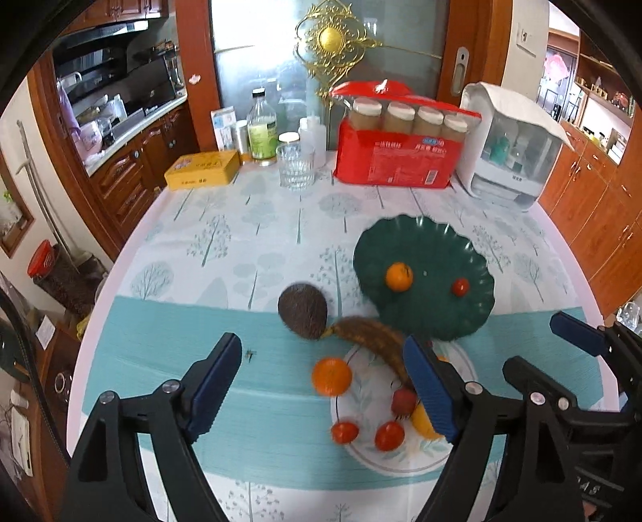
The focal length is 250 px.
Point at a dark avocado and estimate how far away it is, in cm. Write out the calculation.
Position in the image: (303, 310)
Edges: (302, 282), (302, 338)
Size in pixels = 338 - 282 = 56 px
Real size: about 6.7 cm
Distance = focal length * real size / size in pixels = 250 * 6.7 / 56 = 29.9 cm
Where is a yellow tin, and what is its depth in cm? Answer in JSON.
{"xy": [202, 169], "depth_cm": 50.2}
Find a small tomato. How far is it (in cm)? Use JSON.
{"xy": [460, 286], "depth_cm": 33.6}
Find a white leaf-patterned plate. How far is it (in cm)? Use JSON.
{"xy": [401, 461], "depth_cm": 21.5}
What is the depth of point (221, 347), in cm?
9.7
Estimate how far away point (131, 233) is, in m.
1.15
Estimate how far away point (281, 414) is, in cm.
25.4
